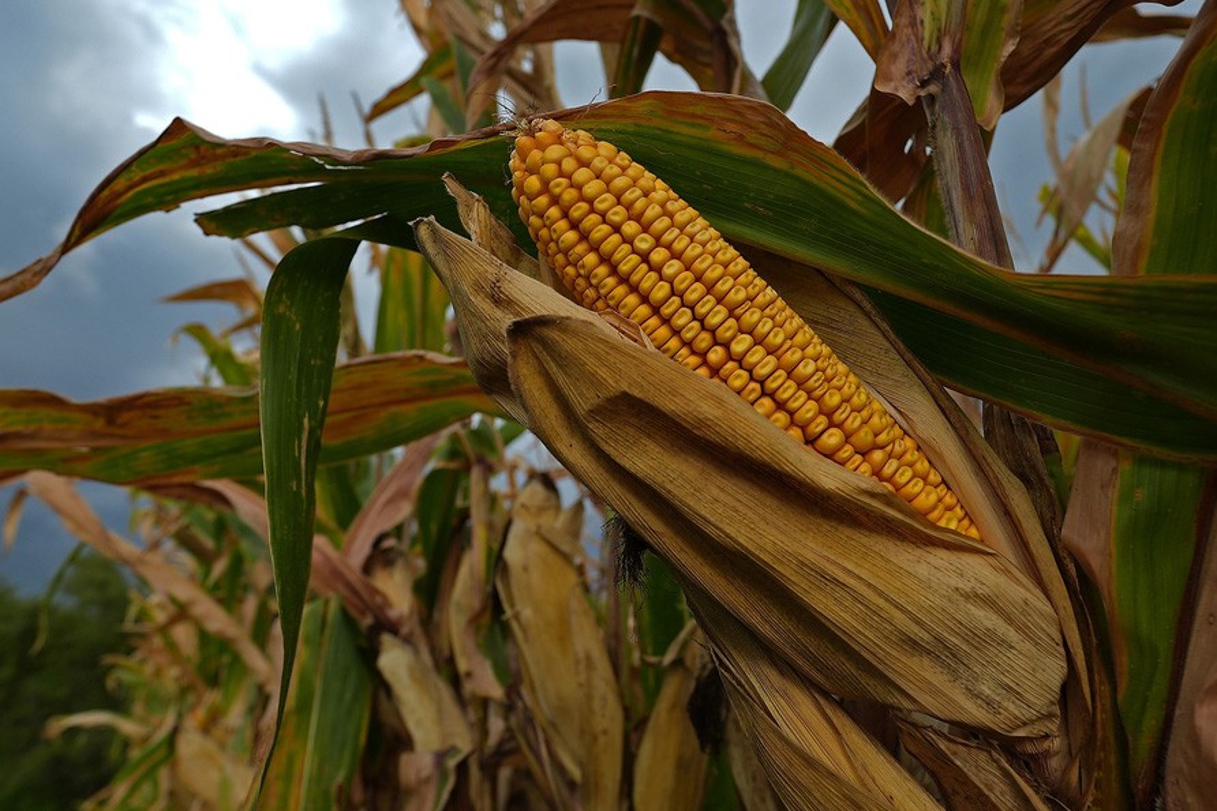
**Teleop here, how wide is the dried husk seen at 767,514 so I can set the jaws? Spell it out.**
sixty-five millimetres

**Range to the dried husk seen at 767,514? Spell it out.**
two hundred forty-five millimetres

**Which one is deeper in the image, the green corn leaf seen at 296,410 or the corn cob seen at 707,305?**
the green corn leaf

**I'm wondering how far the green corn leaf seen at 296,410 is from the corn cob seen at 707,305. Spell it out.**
one hundred fifty-nine millimetres

